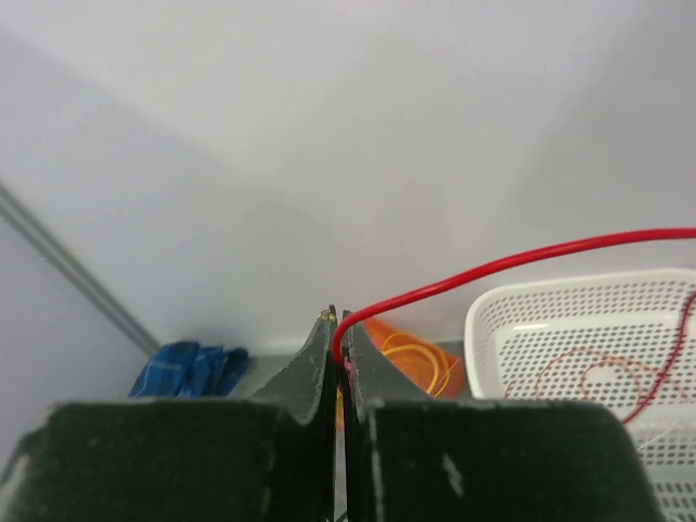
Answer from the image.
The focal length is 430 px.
Is it more than 50cm from the camera to the spot at <233, 307>?
yes
Check which of the spot at <625, 28> and the spot at <72, 369> is farther from the camera.
spot at <72, 369>
Looking at this photo, what's the depth of the spot at <342, 81>? In cm, please. Round it. Leave out the unit.
50
